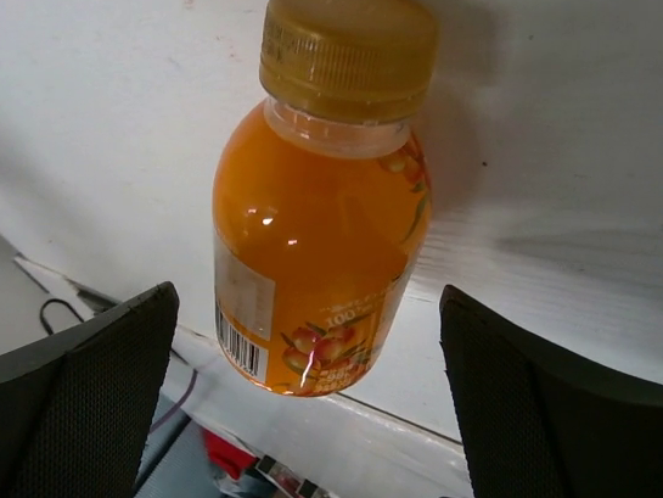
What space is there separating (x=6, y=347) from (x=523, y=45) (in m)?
0.989

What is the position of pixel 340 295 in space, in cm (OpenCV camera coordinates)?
(0.2, 1.2, 12.6)

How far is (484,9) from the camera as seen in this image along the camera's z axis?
0.356 feet

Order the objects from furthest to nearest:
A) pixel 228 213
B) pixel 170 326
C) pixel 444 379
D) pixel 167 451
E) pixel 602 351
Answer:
pixel 167 451, pixel 444 379, pixel 602 351, pixel 170 326, pixel 228 213

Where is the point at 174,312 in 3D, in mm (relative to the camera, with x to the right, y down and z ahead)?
(-49, 20, 148)

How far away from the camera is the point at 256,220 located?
11.8cm

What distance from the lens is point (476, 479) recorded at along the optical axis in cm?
11.3

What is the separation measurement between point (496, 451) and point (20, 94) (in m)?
0.325

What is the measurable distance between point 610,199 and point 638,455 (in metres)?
0.091

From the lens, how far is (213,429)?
3.864 feet

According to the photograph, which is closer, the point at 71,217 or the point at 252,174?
the point at 252,174

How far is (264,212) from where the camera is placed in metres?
0.116

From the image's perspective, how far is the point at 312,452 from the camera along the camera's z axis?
2.131ft

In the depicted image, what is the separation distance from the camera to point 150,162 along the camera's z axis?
0.855ft

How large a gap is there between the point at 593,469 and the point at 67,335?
99 millimetres

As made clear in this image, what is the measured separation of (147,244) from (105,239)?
79 mm

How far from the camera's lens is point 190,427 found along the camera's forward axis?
4726 mm

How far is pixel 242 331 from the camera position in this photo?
14.6 centimetres

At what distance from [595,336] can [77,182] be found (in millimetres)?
346

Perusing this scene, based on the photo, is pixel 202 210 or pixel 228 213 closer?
pixel 228 213

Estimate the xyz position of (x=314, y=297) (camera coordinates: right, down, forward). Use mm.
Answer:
(-5, 13, 126)

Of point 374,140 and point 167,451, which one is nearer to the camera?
point 374,140

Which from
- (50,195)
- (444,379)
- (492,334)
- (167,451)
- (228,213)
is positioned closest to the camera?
(492,334)
